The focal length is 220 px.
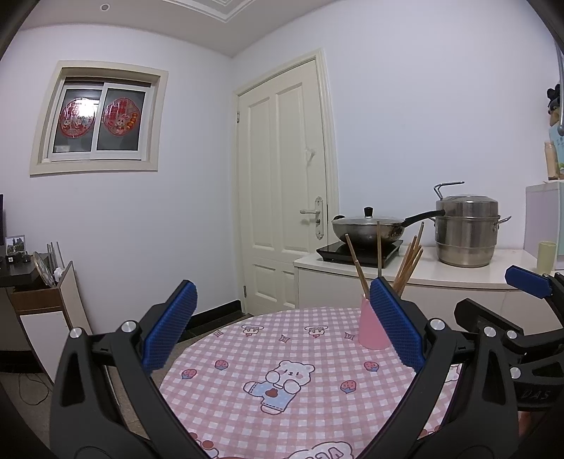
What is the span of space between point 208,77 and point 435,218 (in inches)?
80.04

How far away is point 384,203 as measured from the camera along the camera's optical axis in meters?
1.05

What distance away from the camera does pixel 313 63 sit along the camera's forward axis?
4.042ft

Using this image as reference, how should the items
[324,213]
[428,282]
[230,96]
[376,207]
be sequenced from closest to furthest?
[428,282] < [376,207] < [324,213] < [230,96]

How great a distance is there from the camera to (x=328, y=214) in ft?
4.17

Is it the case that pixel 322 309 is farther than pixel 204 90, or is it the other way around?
pixel 204 90

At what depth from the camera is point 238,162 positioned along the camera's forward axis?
179.0 cm

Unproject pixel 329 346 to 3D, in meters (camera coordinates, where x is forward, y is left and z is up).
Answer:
(0.380, -0.091, -0.261)

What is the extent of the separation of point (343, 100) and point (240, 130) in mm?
961

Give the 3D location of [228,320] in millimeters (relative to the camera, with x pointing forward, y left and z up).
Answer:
(1709, 483, -887)

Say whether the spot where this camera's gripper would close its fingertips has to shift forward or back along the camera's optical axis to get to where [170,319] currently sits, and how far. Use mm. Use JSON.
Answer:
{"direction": "back", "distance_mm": 49}

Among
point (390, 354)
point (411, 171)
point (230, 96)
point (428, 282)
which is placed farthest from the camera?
point (230, 96)

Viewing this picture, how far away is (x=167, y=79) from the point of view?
1.34 meters

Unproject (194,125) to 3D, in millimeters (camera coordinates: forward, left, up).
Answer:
(1572, 733, 757)

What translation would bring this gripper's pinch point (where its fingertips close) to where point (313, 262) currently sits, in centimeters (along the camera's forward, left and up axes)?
(66.8, -11.0, -13.3)

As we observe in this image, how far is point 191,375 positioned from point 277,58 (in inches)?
76.91

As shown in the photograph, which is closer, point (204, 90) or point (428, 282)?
point (428, 282)

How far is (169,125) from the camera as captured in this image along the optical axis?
4.630 ft

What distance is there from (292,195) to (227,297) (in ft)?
3.59

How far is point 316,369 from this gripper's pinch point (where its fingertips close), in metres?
0.30

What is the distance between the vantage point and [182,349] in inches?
48.53

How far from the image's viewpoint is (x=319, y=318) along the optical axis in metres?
0.50

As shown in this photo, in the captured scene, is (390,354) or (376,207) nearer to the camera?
(390,354)

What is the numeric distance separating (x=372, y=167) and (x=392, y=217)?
0.30m

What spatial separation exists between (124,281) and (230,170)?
125.5 centimetres

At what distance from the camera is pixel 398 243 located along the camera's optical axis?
832 millimetres

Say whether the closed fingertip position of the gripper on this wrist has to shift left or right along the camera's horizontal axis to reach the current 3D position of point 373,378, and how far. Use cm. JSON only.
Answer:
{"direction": "right", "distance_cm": 14.9}
